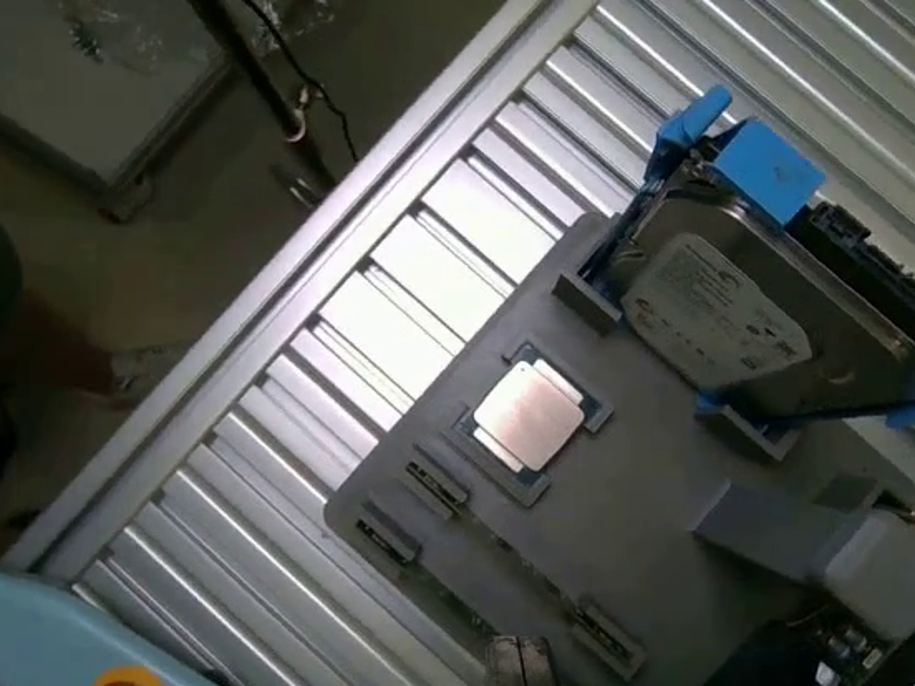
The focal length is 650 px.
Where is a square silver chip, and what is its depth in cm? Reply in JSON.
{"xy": [527, 415], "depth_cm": 30.9}
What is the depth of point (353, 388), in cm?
33.4
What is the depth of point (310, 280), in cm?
33.7
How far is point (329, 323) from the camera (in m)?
0.337
